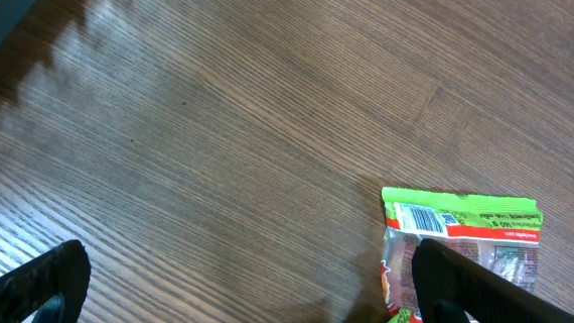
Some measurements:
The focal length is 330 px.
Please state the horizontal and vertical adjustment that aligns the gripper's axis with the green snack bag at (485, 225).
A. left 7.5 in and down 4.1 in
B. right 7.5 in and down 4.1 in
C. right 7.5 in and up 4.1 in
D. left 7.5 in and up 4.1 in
B
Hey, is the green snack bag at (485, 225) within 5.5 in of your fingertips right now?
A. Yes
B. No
B
